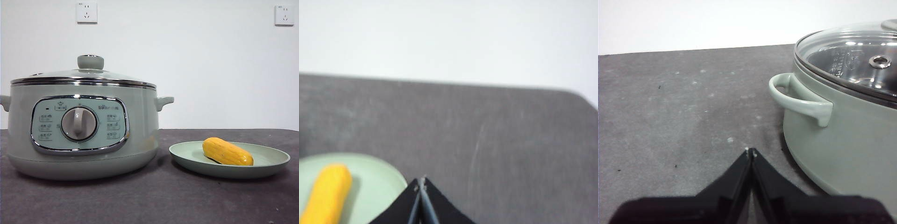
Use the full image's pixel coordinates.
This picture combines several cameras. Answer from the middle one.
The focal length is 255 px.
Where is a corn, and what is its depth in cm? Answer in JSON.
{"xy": [325, 198], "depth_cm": 28.4}
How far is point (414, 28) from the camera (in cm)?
72.0
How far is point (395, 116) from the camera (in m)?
0.561
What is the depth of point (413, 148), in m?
0.448
